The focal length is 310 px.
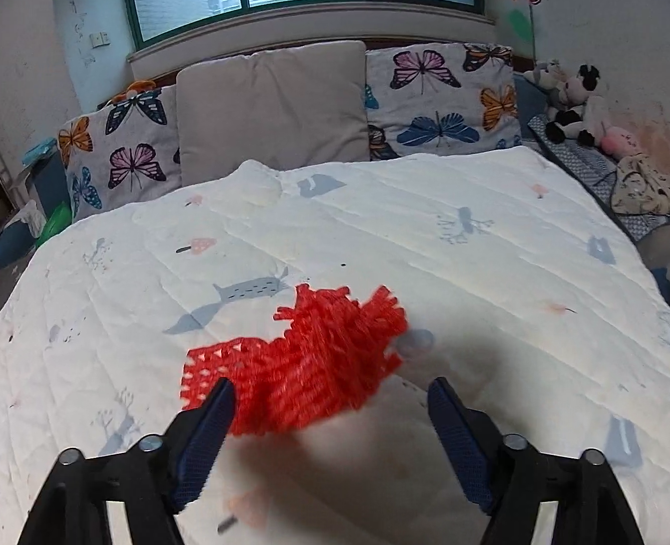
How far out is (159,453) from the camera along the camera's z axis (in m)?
0.062

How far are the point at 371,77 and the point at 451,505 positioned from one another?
0.954 meters

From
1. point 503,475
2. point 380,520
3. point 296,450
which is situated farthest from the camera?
point 296,450

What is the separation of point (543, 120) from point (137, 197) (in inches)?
57.36

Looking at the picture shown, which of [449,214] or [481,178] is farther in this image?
[481,178]

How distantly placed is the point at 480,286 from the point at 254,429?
0.548 ft

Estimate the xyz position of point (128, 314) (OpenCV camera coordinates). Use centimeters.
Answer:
(-16.3, 3.0, 20.3)

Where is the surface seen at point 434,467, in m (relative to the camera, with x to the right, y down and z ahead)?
(0.048, 0.091, 0.120)

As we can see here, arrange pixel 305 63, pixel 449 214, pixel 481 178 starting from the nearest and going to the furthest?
pixel 449 214
pixel 481 178
pixel 305 63

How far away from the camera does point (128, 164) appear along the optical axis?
769 millimetres

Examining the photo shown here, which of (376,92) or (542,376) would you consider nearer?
(542,376)

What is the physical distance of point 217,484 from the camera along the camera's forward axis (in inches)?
4.67

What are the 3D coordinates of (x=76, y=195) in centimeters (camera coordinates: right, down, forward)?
(-91.0, -30.4, 78.6)

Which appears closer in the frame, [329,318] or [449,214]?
[329,318]

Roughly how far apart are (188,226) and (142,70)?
5.594ft

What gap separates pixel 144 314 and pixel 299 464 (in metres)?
0.161

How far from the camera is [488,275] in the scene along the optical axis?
203 millimetres

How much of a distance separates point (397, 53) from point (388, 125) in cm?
24.2

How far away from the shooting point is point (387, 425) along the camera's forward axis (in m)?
0.138

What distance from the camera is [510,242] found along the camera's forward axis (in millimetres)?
228

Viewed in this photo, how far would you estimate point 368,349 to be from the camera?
0.397 ft

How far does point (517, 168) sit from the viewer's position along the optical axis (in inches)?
12.36

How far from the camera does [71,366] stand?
17.0 cm
